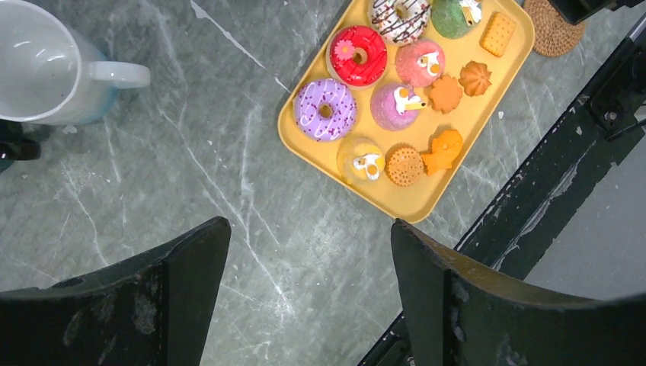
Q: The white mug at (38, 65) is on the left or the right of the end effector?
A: left
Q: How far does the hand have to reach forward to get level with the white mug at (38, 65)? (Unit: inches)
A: roughly 7.8 in
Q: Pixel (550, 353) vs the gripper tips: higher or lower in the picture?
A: lower
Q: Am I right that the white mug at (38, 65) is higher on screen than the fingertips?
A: yes
